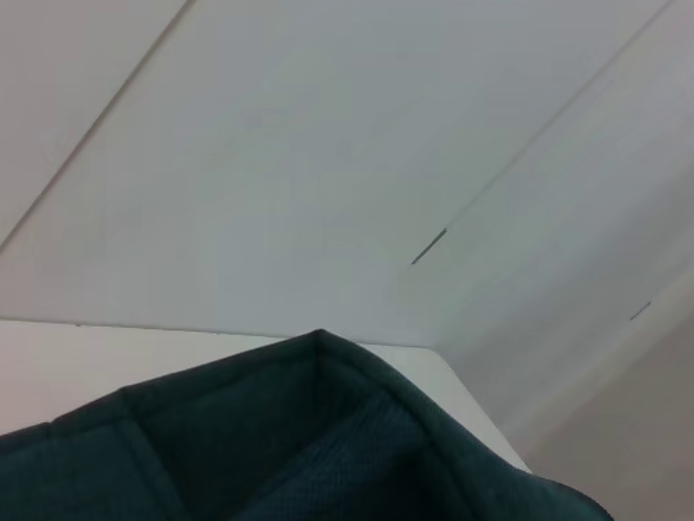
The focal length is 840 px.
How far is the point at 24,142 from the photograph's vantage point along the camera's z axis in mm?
396

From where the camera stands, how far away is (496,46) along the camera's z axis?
1.818 ft

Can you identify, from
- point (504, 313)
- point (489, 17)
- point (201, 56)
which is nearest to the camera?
point (201, 56)

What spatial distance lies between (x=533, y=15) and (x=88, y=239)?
0.314m

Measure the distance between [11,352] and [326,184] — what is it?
0.725 feet

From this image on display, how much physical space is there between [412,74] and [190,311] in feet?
0.741

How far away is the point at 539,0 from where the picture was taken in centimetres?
54.3

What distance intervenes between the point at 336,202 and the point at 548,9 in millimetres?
190

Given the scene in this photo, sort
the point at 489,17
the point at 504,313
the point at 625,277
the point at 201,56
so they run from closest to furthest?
the point at 201,56 → the point at 489,17 → the point at 504,313 → the point at 625,277

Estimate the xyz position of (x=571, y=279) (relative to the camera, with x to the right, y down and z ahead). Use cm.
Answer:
(27.6, 2.4, 104.8)

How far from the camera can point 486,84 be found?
0.583 m

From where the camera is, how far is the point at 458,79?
1.833 feet

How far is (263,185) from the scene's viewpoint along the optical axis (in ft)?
1.729

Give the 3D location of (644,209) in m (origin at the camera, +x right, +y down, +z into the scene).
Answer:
(0.348, -0.060, 0.997)

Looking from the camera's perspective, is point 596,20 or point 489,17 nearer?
point 489,17

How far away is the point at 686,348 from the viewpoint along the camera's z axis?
1699 mm

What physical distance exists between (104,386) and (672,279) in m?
1.073

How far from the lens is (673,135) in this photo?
0.865 metres

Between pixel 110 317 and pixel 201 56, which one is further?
pixel 110 317

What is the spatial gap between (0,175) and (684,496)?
1.605 meters

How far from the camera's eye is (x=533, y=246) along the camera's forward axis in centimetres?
88.3

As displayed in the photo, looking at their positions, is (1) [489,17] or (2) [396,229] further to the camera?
(2) [396,229]

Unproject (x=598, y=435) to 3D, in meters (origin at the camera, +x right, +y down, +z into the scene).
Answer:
(0.518, 0.360, 1.762)
